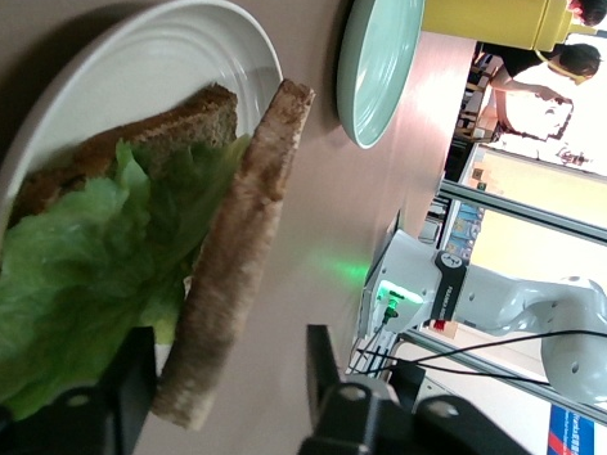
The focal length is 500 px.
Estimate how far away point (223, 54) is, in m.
0.255
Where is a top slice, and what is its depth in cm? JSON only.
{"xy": [241, 261], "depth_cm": 16.4}
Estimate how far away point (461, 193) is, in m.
1.586
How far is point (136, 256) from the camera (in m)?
0.175
